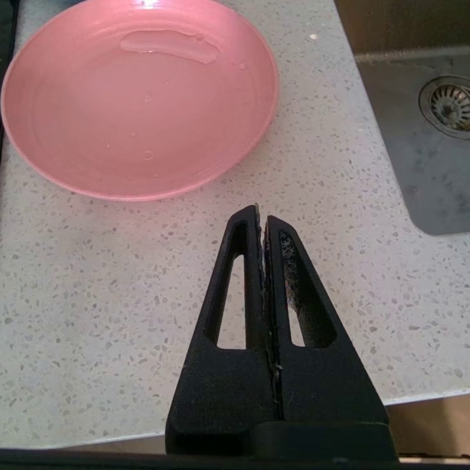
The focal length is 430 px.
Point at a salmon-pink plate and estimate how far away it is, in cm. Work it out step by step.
Position in the image: (141, 98)
Edge pixels: (0, 100), (277, 100)
Apparent span = 277 − 0 = 277 px
Actual span ≈ 20.3 cm
Depth = focal length × actual span / apparent span = 430 × 20.3 / 277 = 31.5 cm
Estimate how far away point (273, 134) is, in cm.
32.9
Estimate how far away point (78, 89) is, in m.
0.35
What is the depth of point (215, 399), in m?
0.08
